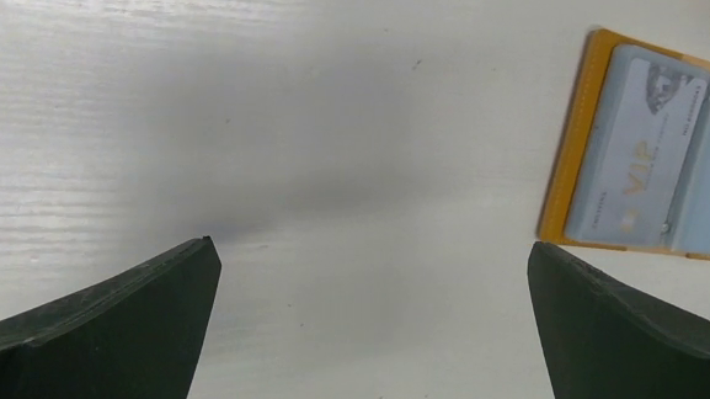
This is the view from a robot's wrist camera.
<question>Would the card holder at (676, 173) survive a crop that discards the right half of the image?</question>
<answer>no</answer>
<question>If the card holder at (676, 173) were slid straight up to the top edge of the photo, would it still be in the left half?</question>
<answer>no</answer>
